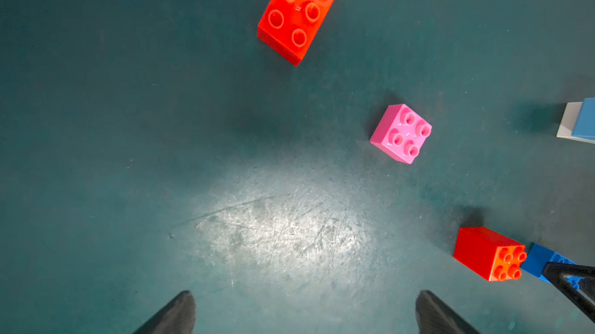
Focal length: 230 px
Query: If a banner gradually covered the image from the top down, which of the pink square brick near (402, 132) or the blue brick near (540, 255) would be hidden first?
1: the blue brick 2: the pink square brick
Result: 2
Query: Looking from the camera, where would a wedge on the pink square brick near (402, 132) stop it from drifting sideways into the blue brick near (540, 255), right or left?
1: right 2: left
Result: 1
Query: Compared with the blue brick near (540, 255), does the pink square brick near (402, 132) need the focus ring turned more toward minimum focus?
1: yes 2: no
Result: 1
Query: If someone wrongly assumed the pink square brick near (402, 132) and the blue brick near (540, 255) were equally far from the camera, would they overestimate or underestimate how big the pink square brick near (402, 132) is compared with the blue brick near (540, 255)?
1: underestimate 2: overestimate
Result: 2
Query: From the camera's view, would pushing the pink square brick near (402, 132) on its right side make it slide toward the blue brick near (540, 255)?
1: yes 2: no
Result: 2
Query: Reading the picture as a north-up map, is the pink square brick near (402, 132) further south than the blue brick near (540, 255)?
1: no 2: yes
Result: 1
